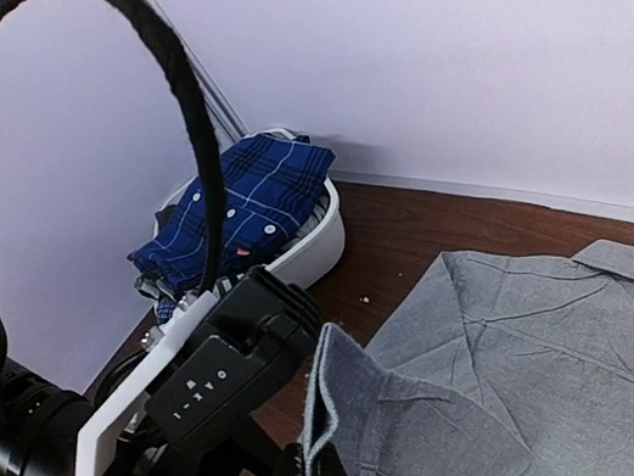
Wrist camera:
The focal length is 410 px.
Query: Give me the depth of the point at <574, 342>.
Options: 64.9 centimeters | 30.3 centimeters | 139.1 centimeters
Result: 30.3 centimeters
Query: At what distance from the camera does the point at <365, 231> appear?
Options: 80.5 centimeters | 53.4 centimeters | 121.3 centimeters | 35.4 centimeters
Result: 53.4 centimeters
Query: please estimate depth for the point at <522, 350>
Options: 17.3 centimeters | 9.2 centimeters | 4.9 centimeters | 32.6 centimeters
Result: 32.6 centimeters
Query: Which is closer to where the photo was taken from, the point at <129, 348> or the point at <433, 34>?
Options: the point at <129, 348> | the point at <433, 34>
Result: the point at <433, 34>
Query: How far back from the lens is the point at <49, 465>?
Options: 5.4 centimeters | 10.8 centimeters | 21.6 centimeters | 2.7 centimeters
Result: 10.8 centimeters
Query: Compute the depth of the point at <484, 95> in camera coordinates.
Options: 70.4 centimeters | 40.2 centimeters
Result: 40.2 centimeters
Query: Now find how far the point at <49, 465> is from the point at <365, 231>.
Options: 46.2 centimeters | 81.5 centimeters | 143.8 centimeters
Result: 46.2 centimeters
